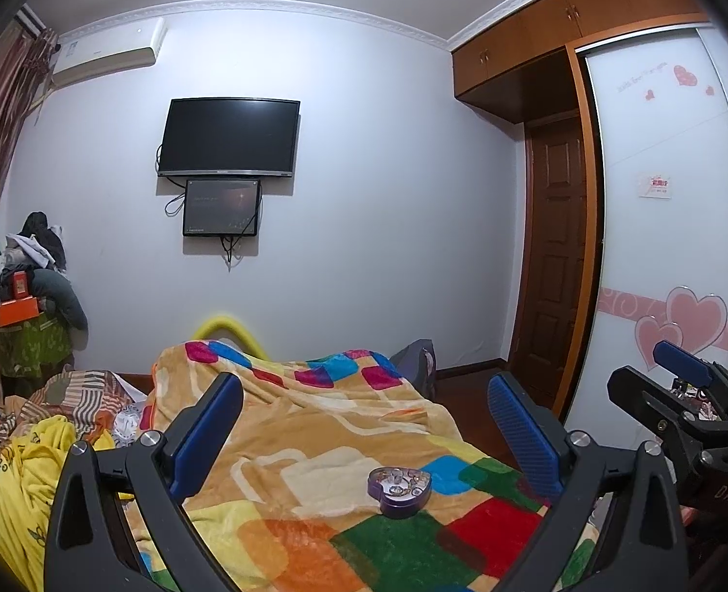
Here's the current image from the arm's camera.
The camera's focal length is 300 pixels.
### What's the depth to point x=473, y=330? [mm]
2100 mm

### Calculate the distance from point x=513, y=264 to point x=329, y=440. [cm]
210 cm

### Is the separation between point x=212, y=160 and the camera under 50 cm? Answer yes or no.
No

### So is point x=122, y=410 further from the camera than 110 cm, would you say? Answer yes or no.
No

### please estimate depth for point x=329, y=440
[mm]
512 mm

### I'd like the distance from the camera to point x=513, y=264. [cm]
213 cm

